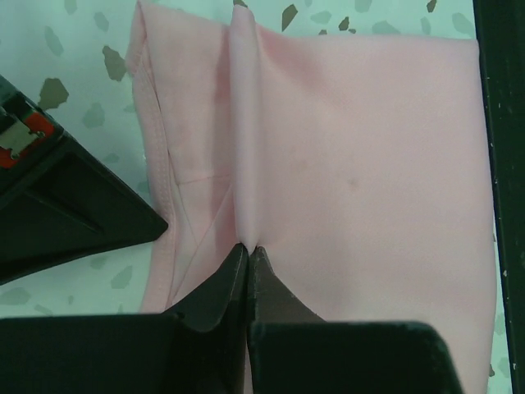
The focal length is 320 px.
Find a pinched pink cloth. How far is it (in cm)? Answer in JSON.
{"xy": [332, 152], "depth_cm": 19.0}
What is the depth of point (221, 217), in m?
0.186
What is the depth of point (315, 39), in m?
0.188
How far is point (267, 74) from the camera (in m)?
0.185
